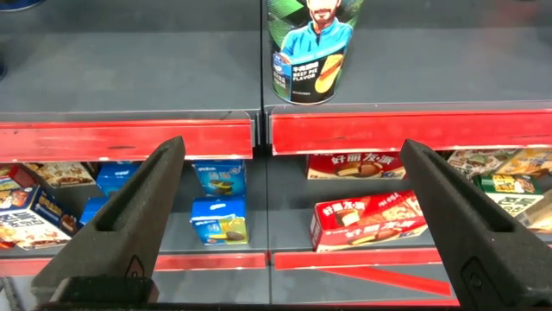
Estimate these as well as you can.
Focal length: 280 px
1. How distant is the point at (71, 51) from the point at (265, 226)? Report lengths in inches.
19.0 inches.
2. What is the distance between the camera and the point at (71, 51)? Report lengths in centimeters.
31.6 centimeters.
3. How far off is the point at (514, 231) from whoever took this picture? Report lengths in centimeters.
7.7 centimeters.
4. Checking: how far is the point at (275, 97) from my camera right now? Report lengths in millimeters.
285 millimeters.
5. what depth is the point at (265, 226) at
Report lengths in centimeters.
64.8 centimeters.
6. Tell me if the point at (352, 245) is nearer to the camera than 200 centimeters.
Yep.
